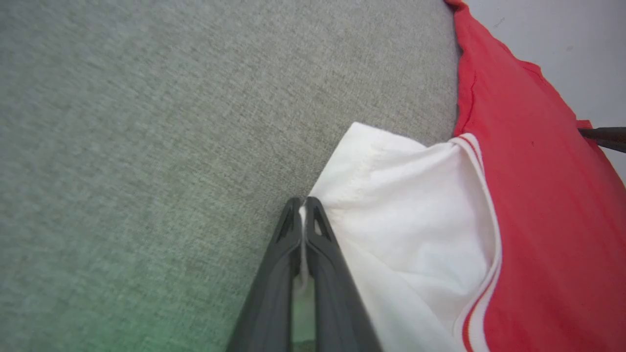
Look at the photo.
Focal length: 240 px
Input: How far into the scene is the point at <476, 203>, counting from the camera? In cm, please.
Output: 13.2 cm
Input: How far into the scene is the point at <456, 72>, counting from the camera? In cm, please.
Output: 16.9 cm
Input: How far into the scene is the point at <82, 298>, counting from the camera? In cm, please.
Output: 7.1 cm
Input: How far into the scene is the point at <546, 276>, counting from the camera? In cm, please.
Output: 14.0 cm
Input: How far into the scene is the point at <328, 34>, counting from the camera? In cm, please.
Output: 12.9 cm
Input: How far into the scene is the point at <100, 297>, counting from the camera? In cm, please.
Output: 7.3 cm
